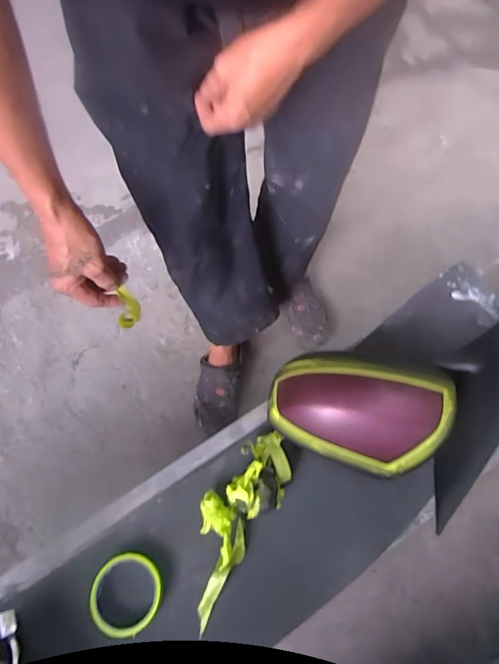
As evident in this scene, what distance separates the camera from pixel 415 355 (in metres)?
0.613

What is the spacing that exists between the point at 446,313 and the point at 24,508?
93.1 cm

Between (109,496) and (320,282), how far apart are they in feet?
2.504

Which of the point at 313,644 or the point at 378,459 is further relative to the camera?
the point at 313,644

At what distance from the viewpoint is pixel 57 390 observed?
1.044 m

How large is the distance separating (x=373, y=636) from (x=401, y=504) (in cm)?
38.2

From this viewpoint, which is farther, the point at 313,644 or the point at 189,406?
the point at 189,406

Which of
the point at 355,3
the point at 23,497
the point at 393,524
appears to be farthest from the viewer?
the point at 23,497

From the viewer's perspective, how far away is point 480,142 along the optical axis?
141.3cm

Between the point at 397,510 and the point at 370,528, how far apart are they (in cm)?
4.6

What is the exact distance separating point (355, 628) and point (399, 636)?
0.081 metres

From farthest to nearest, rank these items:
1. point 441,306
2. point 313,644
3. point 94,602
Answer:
point 313,644, point 441,306, point 94,602

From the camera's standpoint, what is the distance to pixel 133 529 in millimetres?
576

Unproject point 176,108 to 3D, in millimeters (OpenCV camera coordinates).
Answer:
(-86, -266, 494)

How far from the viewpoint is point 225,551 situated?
0.537 metres

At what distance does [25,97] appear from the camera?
379 millimetres

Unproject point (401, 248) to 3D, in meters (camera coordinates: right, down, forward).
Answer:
(0.447, -0.247, 1.223)

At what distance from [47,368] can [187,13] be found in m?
0.899

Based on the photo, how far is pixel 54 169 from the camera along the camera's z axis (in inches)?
16.74

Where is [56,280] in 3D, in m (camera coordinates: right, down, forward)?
(-0.221, -0.059, 0.474)

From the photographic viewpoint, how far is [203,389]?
97.1cm

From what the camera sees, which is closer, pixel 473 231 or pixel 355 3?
pixel 355 3

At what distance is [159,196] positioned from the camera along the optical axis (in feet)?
1.961
